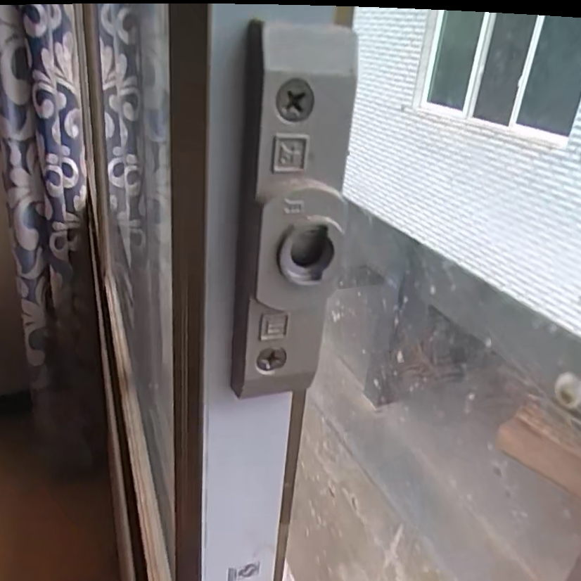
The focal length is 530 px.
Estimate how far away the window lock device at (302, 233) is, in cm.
11.8
